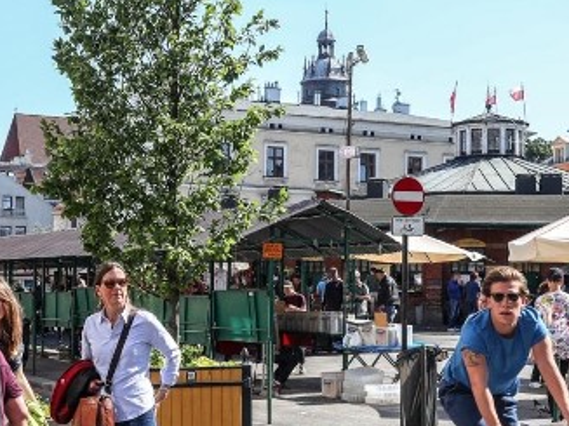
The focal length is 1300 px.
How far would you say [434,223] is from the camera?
45198 mm

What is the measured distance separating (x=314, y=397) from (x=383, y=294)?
16663 millimetres

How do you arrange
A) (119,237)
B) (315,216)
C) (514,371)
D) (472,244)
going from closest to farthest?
(514,371)
(119,237)
(315,216)
(472,244)

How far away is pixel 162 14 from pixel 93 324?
21.7 feet

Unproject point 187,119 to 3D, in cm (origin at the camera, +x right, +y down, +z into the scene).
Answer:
(-101, -97, 1355)

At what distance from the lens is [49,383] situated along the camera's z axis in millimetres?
22537

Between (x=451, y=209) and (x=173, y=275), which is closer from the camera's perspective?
(x=173, y=275)

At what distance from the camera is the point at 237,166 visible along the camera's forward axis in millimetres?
13633

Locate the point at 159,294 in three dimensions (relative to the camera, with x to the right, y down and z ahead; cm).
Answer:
(-132, 86, 1367)

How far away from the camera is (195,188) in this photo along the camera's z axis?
13.7 m

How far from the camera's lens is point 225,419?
8.78 metres

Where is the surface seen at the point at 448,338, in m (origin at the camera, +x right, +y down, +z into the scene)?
(4.38, 3.37, 35.22)

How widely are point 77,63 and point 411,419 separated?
4.98 metres

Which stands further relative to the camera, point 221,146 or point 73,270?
point 73,270

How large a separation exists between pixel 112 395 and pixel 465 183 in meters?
50.3

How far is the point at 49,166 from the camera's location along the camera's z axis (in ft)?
45.5

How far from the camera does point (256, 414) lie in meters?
16.7

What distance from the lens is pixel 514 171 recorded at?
193 feet

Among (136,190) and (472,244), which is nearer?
(136,190)

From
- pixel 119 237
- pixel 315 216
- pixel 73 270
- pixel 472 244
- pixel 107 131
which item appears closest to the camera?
pixel 107 131

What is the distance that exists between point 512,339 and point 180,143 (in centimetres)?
698

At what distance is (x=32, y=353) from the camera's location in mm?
25461

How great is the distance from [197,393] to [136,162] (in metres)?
5.14
